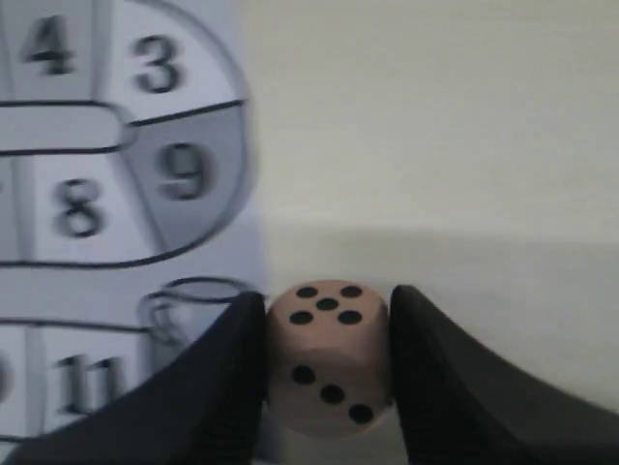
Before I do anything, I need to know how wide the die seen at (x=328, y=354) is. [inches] 1.1 inches.
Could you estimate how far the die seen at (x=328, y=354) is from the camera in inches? 4.2 inches.
